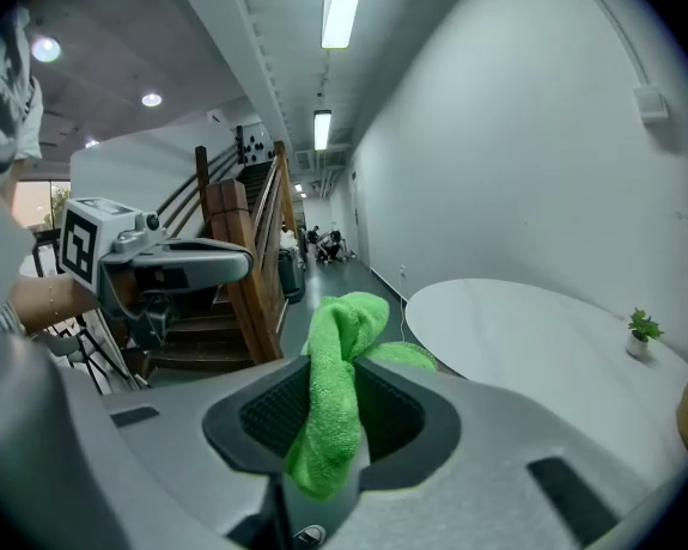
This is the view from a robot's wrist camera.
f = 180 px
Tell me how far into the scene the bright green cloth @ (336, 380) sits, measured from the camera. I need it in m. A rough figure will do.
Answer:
Close to 0.10 metres.
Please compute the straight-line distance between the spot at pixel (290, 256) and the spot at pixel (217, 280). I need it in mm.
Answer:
Roughly 2221 millimetres.
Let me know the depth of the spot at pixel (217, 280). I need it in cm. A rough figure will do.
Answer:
14 centimetres, roughly.
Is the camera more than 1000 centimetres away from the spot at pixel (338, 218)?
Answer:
nope
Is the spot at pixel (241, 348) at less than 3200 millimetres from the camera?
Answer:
yep
